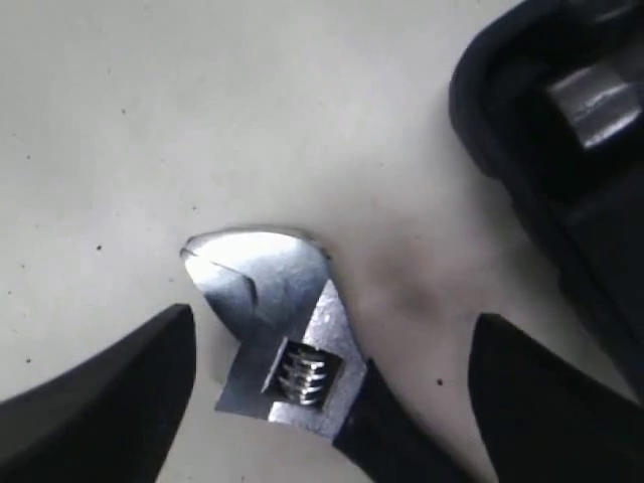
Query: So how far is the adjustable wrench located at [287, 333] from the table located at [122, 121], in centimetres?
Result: 7.3 centimetres
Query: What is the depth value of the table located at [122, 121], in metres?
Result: 0.136 metres
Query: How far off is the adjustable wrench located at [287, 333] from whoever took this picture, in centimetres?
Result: 12.7 centimetres
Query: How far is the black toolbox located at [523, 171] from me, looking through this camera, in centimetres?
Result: 10.8 centimetres
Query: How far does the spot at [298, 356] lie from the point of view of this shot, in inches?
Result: 5.0 inches
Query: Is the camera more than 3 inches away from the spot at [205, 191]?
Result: yes
